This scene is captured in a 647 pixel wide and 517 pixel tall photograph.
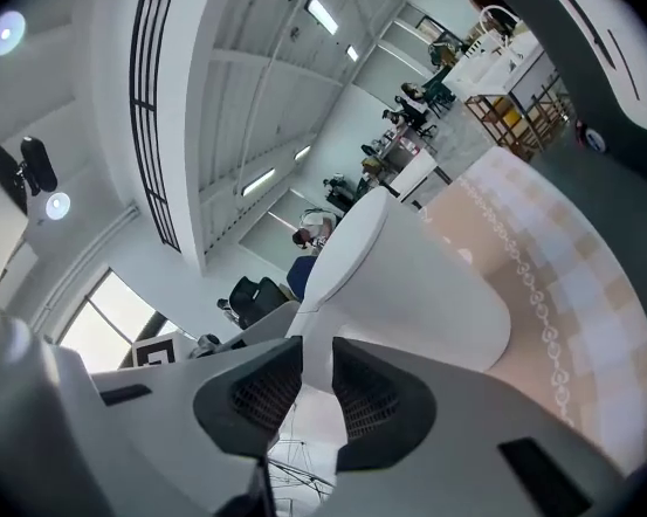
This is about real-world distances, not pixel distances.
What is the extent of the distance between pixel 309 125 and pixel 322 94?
997 millimetres

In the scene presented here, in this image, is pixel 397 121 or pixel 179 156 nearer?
pixel 179 156

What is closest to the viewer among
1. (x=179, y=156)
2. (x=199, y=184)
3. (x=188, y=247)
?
(x=179, y=156)

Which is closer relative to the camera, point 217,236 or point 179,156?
point 179,156

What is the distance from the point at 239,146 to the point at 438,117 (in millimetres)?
4571

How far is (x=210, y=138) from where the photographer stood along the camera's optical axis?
69.98 inches

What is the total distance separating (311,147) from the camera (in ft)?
16.20

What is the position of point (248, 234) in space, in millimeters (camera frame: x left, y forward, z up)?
(2017, 4494, 638)

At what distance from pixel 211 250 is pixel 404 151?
4689mm

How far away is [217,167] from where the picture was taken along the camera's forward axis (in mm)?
2318

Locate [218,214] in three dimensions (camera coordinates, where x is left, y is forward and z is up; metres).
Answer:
(2.167, 3.231, 0.893)

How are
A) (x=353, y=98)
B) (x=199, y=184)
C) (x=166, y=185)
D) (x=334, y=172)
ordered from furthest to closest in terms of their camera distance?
(x=334, y=172), (x=353, y=98), (x=199, y=184), (x=166, y=185)

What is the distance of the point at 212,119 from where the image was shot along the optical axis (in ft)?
5.18

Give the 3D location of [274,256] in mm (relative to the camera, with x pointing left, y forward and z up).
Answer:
(1322, 4645, 42)

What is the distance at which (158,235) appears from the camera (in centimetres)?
318.2

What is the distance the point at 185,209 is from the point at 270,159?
2.39 meters

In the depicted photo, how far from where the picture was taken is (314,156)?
5.09m

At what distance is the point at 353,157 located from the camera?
4.93m

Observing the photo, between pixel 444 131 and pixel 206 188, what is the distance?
4572 mm

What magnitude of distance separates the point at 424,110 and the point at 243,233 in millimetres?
5531

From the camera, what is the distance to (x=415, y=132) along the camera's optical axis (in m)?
2.56

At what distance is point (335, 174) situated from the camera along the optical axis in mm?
5140
